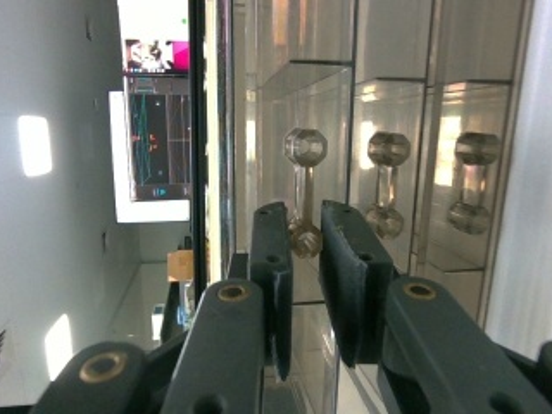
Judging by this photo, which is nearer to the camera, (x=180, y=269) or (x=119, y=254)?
(x=180, y=269)

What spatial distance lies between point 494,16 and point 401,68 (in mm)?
38

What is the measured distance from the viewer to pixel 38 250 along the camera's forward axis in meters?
2.765

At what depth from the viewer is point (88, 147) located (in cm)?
346.4

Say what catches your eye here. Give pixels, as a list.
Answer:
- clear handle [302, 194]

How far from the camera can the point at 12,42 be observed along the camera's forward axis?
2.501 meters

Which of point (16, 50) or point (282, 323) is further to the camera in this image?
point (16, 50)

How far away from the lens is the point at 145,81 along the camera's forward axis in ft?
5.006

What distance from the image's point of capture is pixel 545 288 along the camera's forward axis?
12.8 cm

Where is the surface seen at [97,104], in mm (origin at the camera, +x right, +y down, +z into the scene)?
(-1758, -1011, 3652)

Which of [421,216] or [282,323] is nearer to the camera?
[282,323]

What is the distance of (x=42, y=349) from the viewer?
9.240ft

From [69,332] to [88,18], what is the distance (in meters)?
2.908

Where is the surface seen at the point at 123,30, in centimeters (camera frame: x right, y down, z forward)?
(-61.5, -71.3, 149.4)

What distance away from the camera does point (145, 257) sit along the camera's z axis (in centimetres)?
385.5

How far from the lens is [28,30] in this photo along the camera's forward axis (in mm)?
2654

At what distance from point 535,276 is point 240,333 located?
0.396 ft

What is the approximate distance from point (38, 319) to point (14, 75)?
5.795 feet
